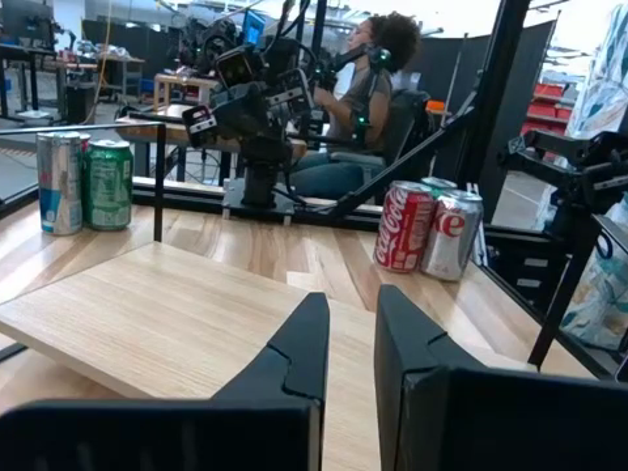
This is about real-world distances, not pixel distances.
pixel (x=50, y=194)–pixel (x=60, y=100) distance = 5.3 m
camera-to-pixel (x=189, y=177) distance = 2.7 m
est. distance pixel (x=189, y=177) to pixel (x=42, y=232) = 2.2 m
